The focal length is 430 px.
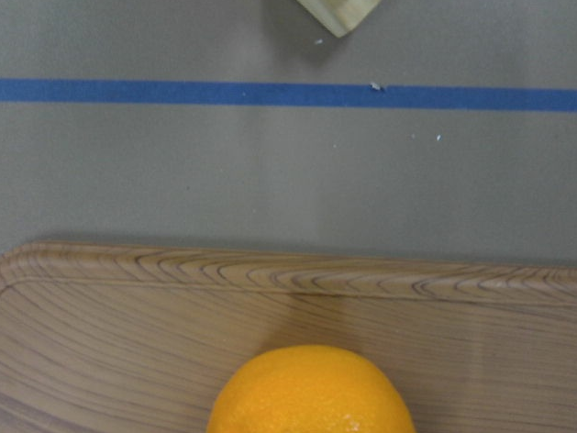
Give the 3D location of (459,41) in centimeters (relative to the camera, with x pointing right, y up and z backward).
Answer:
(7.6, 7.7, -18.8)

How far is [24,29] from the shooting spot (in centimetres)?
18.4

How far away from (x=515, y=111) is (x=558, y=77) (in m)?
0.03

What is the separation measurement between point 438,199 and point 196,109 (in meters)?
0.12

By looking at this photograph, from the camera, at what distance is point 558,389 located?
0.590ft

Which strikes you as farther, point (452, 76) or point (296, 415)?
point (452, 76)

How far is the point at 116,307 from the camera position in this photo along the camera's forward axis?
17.5 centimetres

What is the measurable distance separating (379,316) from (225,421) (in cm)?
7.5

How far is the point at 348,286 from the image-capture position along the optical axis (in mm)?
177

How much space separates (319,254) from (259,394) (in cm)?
7.0

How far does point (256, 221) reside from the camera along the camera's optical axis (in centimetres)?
18.9

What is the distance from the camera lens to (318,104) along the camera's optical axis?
18.8 cm

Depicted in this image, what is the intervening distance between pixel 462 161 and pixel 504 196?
0.03 m

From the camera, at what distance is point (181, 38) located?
18.6 centimetres

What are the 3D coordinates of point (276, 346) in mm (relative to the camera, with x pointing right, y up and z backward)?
(-5, -54, -177)

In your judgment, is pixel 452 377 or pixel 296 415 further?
pixel 452 377

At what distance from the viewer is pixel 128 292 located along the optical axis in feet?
0.57

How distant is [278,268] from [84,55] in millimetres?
125

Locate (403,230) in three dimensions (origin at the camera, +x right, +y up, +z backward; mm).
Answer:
(51, -6, -191)

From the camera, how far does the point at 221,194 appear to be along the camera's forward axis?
7.42 inches
